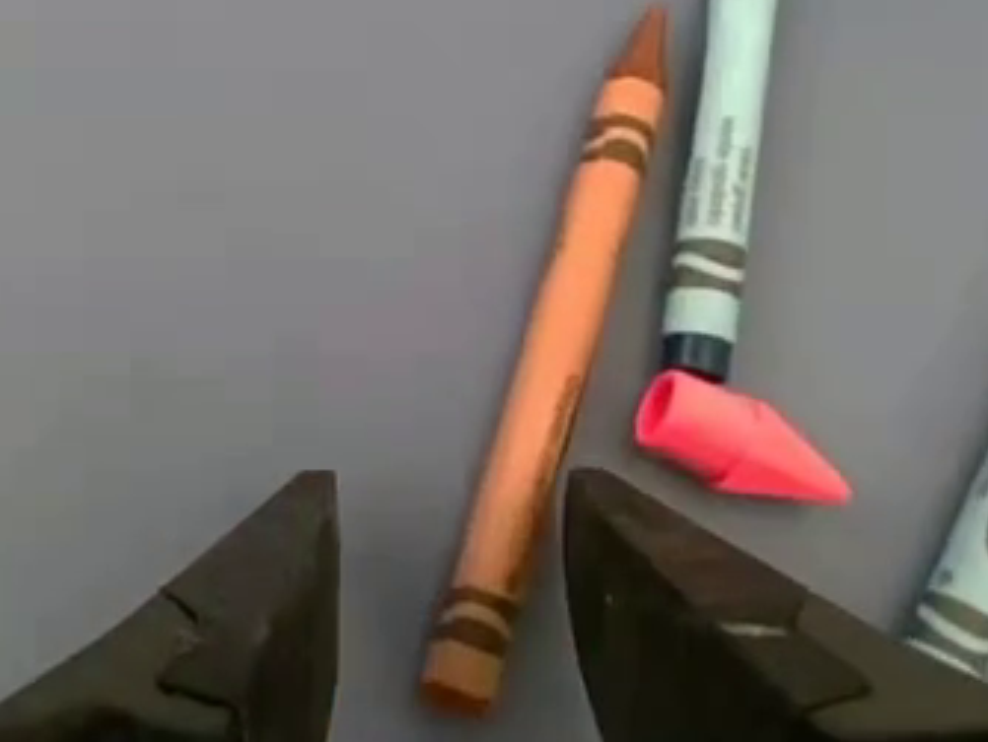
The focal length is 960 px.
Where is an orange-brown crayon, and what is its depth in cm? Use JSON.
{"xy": [468, 642], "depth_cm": 10.5}
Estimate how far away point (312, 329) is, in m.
0.118
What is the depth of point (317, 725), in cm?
8.4
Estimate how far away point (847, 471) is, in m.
0.118
